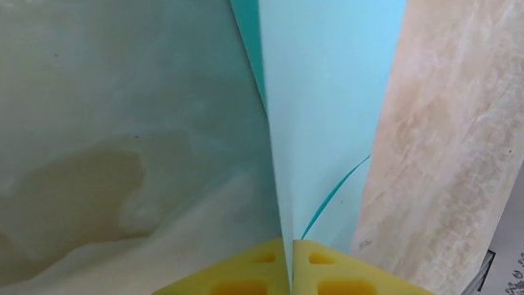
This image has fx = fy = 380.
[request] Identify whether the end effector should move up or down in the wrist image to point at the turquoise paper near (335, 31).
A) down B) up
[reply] B
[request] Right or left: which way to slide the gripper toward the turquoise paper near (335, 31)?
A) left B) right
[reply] B
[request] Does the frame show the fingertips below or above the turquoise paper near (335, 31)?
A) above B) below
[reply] B
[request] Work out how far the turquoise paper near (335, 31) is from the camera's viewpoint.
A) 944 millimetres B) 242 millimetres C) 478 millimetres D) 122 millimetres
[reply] D
